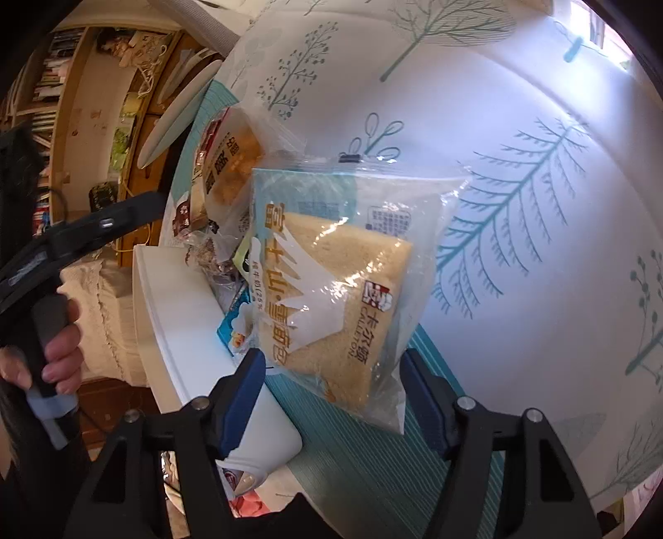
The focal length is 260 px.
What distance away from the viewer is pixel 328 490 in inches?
7.88

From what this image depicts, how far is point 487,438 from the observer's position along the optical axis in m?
0.053

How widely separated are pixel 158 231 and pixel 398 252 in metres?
1.336

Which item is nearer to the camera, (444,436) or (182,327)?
(444,436)

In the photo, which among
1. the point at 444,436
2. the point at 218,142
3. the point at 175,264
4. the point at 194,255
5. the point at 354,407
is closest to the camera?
the point at 444,436

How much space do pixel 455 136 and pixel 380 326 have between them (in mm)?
107

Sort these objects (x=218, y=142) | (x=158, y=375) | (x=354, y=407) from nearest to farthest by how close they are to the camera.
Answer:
(x=354, y=407) < (x=218, y=142) < (x=158, y=375)

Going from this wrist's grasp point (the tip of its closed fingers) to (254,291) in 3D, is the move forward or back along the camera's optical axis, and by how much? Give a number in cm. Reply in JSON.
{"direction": "forward", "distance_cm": 3.0}

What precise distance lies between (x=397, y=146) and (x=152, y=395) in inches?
145.00

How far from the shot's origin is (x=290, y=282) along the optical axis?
0.449ft

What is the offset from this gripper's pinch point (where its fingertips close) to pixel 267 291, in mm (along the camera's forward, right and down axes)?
(21, -41, -33)

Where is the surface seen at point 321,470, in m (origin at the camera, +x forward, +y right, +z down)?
(0.202, -0.011, 0.181)

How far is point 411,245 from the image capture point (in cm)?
10.4

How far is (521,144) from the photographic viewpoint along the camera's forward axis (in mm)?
85

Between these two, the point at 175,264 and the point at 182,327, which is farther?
the point at 175,264

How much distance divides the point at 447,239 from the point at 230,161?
0.162 m

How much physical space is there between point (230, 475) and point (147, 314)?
1.068ft

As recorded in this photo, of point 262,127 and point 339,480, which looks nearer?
point 262,127

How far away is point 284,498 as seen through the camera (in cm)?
26.7

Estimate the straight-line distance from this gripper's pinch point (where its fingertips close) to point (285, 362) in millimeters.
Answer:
47

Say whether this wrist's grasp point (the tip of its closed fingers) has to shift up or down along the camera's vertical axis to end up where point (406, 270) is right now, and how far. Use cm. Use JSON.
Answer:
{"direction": "up", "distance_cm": 4.3}

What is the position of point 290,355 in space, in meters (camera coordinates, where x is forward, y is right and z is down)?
(0.154, -0.027, 0.044)

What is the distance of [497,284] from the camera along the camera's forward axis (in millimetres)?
105

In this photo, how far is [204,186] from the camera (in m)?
0.194

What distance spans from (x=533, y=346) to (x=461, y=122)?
4.79 inches

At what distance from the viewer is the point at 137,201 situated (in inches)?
4.15

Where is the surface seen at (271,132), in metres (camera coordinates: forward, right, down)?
(0.154, -0.044, -0.110)
